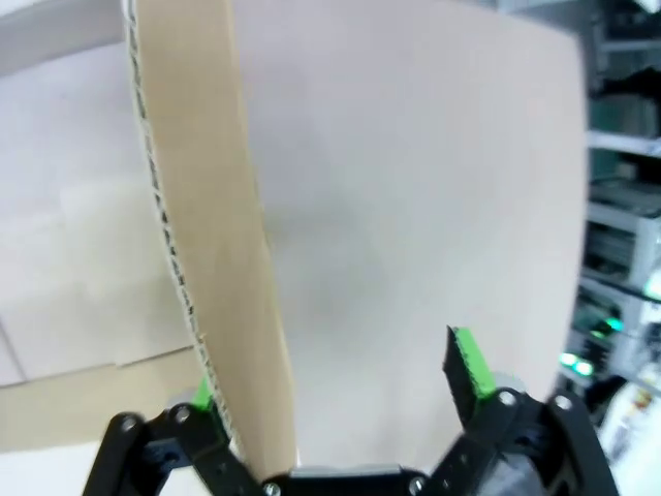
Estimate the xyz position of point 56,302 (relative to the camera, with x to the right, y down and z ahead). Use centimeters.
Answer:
(-21.5, 3.6, 24.0)

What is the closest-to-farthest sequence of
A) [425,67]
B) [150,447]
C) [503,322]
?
[150,447]
[425,67]
[503,322]

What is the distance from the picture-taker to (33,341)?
236 mm

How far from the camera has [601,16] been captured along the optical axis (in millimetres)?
1477

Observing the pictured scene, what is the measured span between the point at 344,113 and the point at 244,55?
0.094 metres

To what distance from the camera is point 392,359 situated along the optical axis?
386mm

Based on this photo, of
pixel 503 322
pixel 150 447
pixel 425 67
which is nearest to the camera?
pixel 150 447

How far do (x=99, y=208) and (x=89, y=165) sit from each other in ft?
0.106

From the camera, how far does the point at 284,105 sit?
10.80 inches

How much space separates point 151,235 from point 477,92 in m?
0.331

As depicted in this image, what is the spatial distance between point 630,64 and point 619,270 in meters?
1.241

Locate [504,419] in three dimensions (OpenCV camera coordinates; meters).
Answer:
(0.046, 0.043, 0.086)

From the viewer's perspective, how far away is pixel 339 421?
0.385 metres

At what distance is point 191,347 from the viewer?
0.298m

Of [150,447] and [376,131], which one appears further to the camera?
[376,131]

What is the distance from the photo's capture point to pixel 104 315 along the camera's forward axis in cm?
26.0

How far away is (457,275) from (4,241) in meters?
0.424

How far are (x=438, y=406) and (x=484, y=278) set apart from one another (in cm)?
17.4

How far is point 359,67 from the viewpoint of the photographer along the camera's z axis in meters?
0.288

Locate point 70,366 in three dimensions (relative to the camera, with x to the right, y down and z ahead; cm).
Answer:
(-21.9, 9.2, 25.5)

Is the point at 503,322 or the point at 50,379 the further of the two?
the point at 503,322

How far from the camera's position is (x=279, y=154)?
283mm

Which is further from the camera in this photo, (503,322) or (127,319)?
(503,322)
